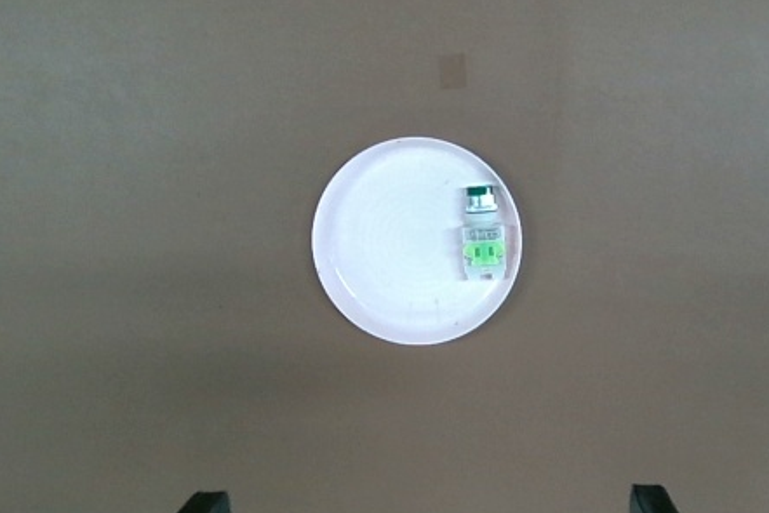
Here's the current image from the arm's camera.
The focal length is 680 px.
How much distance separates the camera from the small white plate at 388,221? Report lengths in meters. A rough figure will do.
approximately 0.61m

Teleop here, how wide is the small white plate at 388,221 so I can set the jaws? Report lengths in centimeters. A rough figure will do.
approximately 19cm

